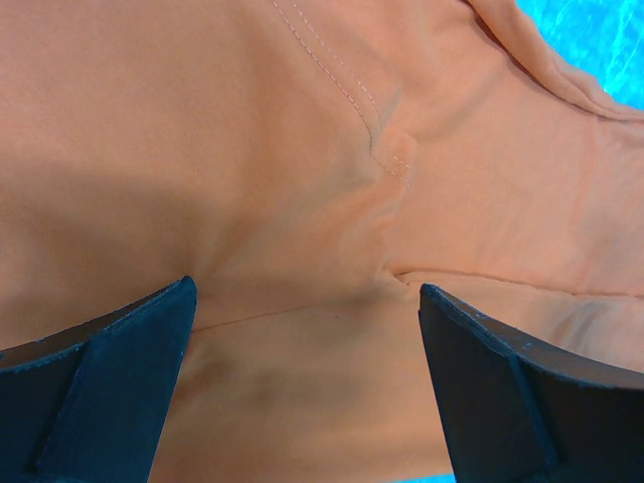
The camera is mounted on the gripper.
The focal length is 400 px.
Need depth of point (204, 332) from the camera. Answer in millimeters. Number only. 158
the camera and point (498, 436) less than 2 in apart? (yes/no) No
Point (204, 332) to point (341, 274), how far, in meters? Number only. 0.066
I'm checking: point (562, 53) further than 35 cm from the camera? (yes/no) No
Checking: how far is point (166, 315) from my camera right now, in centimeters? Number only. 12.4
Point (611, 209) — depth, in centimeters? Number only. 32.5
